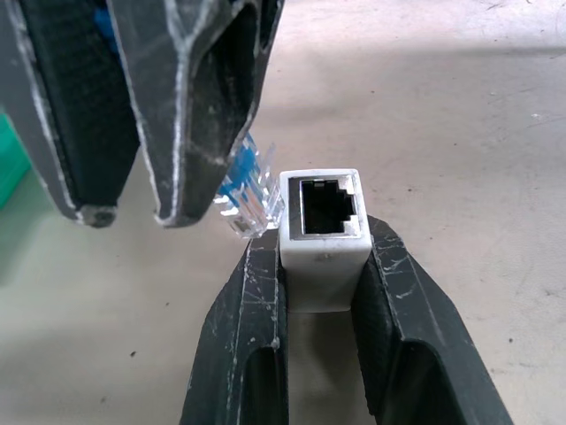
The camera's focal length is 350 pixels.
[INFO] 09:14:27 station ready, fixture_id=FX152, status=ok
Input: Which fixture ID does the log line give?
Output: FX152
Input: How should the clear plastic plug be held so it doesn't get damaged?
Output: Gently, by its sides
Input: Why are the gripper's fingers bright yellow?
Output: They aren't; they're black.
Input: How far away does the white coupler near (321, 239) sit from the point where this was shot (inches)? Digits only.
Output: 2.7
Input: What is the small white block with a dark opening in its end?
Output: It is a network cable coupler.
